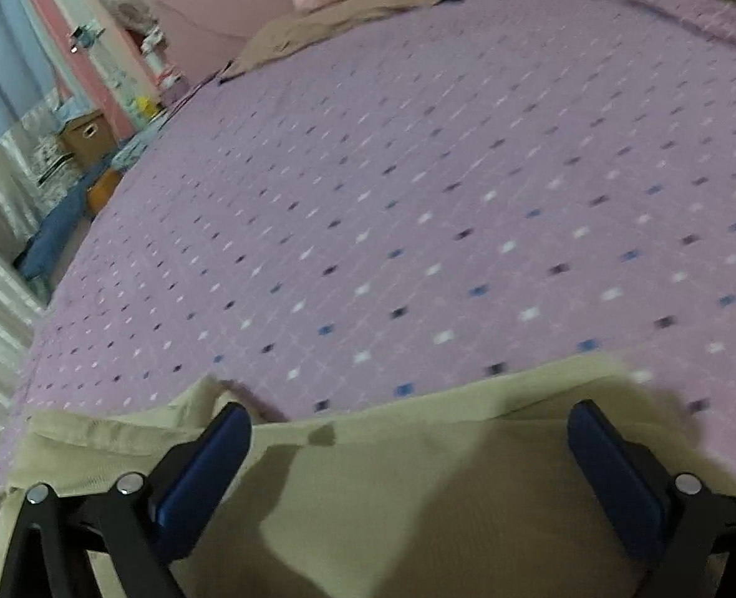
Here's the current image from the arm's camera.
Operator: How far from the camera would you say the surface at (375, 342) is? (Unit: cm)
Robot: Approximately 23.6 cm.
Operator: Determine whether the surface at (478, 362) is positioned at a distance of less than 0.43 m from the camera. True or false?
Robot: True.
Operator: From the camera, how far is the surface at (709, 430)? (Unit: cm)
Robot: Depth: 12.4 cm.
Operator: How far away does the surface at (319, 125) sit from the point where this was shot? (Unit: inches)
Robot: 18.9 in or so.
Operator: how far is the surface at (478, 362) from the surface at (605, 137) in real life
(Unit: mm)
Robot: Around 241 mm.
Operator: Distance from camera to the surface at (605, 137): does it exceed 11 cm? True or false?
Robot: True.
